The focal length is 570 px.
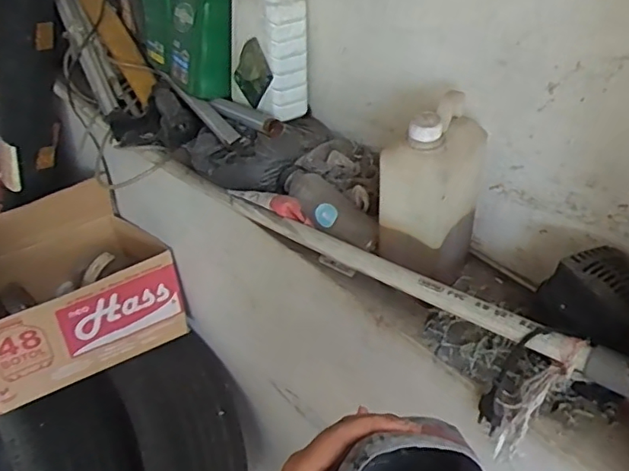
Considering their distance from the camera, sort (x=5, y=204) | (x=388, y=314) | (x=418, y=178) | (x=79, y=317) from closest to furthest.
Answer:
(x=418, y=178) → (x=388, y=314) → (x=79, y=317) → (x=5, y=204)

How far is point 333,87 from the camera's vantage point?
2.368 ft

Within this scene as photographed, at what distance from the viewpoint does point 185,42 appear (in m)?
0.76

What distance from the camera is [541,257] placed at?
0.59 metres

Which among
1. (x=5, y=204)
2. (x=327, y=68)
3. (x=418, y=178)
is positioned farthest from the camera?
(x=5, y=204)

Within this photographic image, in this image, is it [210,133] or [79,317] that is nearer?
[210,133]

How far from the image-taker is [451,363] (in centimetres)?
56.0

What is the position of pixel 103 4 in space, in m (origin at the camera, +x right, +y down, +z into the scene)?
(-0.356, -0.389, 0.948)

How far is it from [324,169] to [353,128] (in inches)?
3.03

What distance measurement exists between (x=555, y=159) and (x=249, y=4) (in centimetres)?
38.9

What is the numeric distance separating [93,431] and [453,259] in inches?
29.28

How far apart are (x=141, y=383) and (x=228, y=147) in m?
0.55

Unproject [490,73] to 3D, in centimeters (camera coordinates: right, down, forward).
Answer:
(16.4, -15.1, 53.5)

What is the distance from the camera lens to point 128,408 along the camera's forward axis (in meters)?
1.02

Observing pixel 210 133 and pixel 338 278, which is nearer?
pixel 338 278

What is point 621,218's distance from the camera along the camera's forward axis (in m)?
0.51

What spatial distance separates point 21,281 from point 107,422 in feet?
1.20

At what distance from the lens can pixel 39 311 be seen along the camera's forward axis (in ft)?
3.02

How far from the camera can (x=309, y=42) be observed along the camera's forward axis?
707 mm

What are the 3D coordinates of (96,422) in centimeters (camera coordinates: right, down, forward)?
(-39.1, 33.6, 100.8)

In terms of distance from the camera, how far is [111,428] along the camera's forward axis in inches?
39.78

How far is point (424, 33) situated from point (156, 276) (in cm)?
67.3

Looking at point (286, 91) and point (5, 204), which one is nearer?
point (286, 91)
